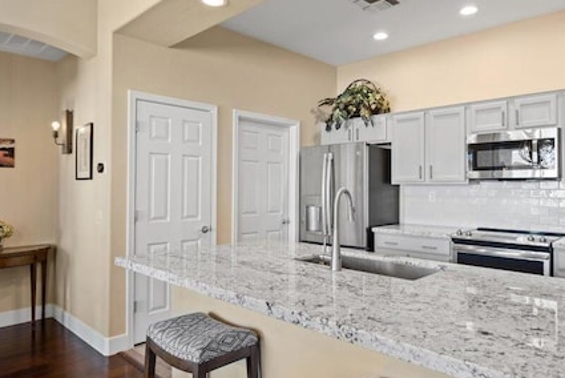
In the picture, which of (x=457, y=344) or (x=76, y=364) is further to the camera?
(x=76, y=364)

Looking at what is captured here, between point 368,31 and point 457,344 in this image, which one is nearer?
point 457,344

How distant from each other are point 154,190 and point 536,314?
10.3ft

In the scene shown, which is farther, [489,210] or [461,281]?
[489,210]

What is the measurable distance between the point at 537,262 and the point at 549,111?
4.26ft

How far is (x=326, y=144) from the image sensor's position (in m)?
4.73

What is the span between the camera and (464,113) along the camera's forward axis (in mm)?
3706

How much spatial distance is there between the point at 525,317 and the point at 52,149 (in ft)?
15.5

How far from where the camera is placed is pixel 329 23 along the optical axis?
382 centimetres

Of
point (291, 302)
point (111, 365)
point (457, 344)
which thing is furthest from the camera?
point (111, 365)

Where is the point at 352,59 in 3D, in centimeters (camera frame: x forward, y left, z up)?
(493, -90, 164)

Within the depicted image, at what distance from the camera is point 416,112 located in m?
4.05

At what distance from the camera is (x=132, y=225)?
3485 mm

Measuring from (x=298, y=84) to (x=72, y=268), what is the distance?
3.06 m

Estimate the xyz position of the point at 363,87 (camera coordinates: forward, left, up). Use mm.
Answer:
(4591, -965, 1202)

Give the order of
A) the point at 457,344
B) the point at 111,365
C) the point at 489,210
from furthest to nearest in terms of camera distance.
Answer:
1. the point at 489,210
2. the point at 111,365
3. the point at 457,344

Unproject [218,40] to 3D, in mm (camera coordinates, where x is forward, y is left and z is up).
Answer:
(4032, 627, 1495)

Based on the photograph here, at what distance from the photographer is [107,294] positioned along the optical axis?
3.41 metres

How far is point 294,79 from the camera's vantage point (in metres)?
4.70

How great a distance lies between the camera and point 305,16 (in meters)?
3.69

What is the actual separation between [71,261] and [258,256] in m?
2.78

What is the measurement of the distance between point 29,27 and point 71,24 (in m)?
0.31

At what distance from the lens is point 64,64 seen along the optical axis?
4.33 m
